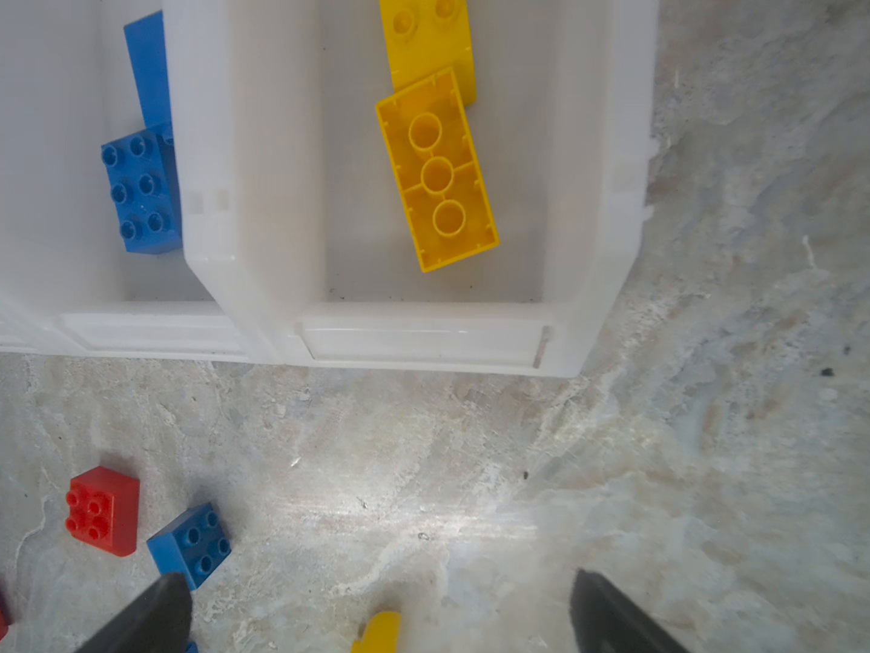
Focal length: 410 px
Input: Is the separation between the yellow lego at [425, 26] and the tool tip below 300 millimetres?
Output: Yes.
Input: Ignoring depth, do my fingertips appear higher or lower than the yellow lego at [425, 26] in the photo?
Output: Lower.
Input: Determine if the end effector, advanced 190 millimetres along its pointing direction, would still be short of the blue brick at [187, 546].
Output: No.
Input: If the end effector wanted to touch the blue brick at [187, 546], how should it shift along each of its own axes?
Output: 102 millimetres to the left, 91 millimetres down and 91 millimetres forward.
